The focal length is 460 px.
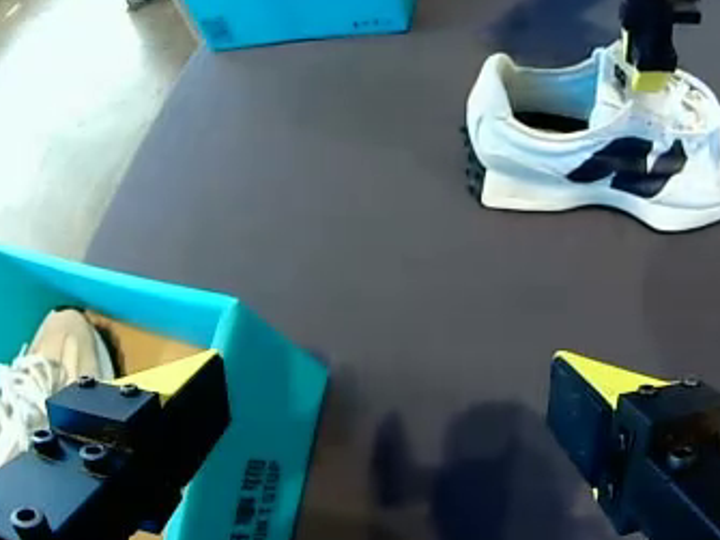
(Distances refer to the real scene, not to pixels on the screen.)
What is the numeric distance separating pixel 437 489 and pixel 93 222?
1.890m

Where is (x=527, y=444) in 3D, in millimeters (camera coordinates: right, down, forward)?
(113, 126, 287)

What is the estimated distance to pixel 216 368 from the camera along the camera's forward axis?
11.0cm

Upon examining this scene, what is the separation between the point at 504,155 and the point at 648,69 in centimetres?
12.6

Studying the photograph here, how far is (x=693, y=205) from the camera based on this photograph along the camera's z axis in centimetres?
28.5

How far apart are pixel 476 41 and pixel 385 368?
379 millimetres

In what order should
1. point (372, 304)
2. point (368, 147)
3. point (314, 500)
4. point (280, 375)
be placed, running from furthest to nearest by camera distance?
point (368, 147) → point (372, 304) → point (314, 500) → point (280, 375)

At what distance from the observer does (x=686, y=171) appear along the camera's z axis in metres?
0.274

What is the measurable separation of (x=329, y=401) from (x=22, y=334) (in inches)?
11.89

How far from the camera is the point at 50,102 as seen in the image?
94.64 inches

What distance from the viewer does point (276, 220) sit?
42.5 centimetres

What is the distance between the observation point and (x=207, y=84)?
561mm

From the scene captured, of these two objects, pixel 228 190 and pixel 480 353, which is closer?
pixel 480 353

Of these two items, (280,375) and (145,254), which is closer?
(280,375)

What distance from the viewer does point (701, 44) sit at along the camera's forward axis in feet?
1.257

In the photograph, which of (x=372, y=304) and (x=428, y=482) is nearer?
(x=428, y=482)

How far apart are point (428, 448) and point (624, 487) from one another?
250 mm

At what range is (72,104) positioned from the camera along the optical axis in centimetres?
227.2

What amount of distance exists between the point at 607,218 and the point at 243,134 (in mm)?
391

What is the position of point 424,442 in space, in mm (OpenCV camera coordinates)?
(43, 124, 307)

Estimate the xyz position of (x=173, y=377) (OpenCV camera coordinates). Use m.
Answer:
(-0.042, 0.025, 0.094)

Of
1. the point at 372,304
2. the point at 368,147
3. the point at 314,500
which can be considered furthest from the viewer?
the point at 368,147

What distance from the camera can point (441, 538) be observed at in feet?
0.896
